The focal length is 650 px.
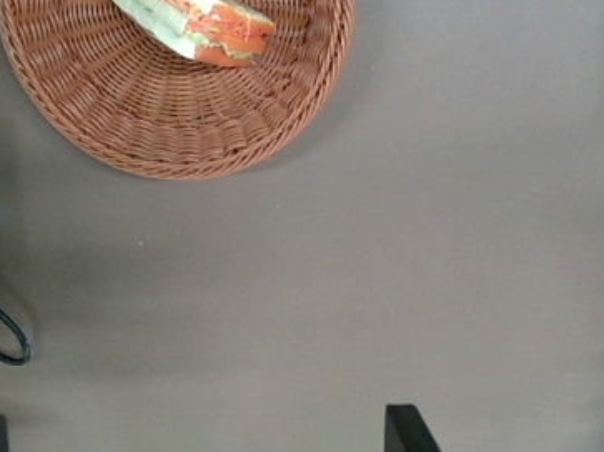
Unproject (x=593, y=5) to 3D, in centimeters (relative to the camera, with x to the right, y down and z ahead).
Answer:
(25.9, -19.7, 56.5)

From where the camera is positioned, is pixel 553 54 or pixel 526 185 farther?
pixel 526 185

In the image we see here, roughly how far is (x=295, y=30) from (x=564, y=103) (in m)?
0.259

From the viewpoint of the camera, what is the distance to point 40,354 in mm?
679

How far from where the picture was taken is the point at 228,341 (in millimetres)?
674

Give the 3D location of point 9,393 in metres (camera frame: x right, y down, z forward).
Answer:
(-0.313, 0.178, 0.694)

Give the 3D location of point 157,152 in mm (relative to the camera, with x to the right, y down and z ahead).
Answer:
(-128, -66, 567)

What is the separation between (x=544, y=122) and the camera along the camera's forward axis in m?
0.600

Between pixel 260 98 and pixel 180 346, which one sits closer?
pixel 260 98

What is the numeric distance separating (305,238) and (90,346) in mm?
253

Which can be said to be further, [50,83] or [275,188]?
[275,188]

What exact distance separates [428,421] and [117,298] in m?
0.354

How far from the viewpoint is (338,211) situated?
24.73 inches

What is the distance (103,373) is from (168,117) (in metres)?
0.288

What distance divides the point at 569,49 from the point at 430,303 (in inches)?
10.89

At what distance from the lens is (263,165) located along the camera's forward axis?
61.2cm

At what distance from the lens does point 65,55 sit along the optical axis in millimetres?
560

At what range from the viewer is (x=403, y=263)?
0.646 meters

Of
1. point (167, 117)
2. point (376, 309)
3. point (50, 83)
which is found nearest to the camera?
point (50, 83)

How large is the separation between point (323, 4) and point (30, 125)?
29.7cm

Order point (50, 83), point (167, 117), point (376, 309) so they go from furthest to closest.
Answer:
point (376, 309) → point (167, 117) → point (50, 83)

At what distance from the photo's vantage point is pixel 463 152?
1.998 feet

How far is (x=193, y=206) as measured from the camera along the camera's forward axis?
2.054ft
